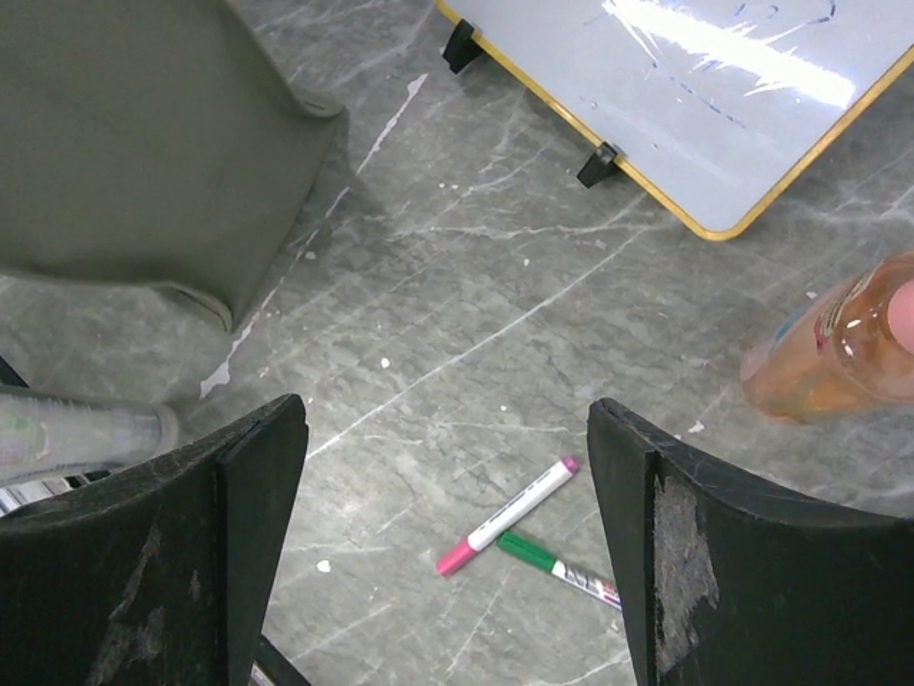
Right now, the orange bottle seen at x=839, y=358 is 165 mm from the gripper tips.
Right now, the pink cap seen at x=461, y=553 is 273 mm from the gripper tips.
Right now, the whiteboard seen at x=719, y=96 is 295 mm from the gripper tips.
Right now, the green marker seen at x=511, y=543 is 264 mm from the gripper tips.
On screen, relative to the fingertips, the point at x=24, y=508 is lower.
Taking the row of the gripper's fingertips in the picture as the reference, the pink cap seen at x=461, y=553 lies below it.
